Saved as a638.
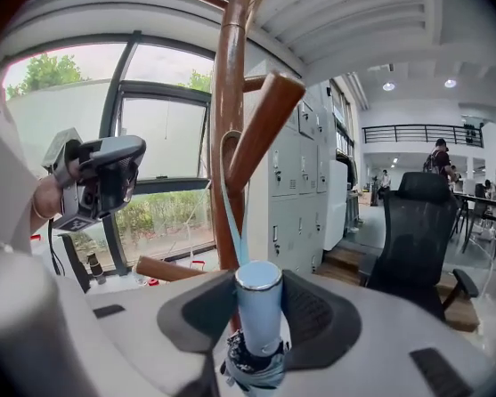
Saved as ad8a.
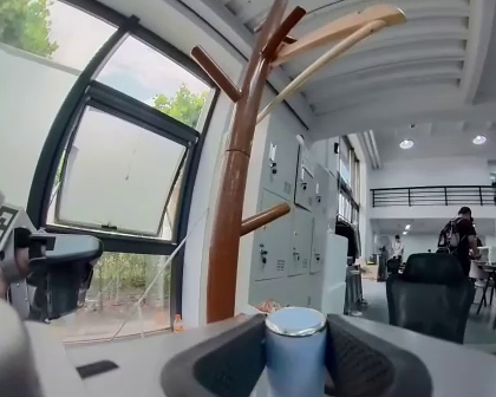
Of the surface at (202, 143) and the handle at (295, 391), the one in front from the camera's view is the handle at (295, 391).
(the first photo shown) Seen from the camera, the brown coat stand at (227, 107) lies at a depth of 0.11 meters.
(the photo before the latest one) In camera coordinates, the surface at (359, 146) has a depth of 4.07 meters.
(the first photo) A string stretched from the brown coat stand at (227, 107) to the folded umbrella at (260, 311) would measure 0.17 meters.
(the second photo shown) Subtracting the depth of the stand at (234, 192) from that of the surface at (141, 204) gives 1.15 meters.
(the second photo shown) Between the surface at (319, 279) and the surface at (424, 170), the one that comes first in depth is the surface at (319, 279).
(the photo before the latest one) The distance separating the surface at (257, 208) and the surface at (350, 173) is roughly 2.52 meters.
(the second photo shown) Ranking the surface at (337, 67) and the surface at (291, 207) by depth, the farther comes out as the surface at (337, 67).
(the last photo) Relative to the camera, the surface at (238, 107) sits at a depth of 0.23 meters.
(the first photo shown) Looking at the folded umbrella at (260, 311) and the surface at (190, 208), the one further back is the surface at (190, 208).
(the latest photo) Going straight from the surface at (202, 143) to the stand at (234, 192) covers 1.34 meters.
